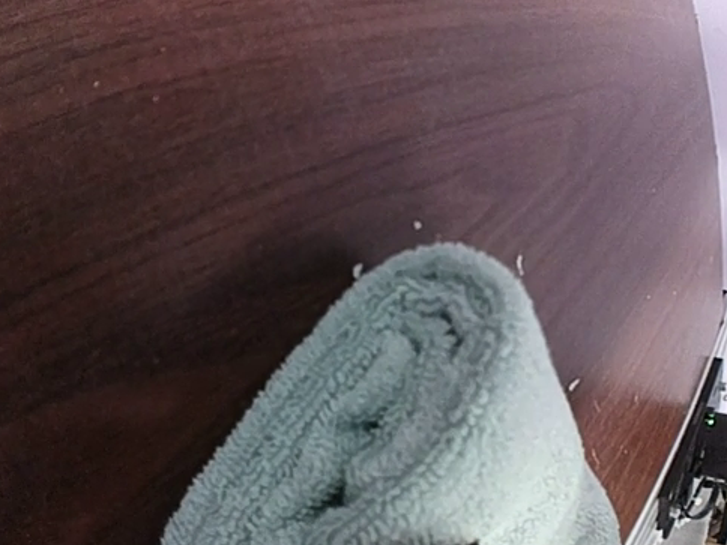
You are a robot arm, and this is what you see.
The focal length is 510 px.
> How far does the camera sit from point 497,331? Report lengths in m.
About 0.081m
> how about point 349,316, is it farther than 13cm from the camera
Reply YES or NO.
NO
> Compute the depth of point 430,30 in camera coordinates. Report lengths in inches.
About 4.8in
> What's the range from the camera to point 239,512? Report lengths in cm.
About 7.4cm
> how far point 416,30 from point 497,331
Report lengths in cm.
About 8.1cm
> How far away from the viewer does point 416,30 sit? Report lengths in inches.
About 4.7in
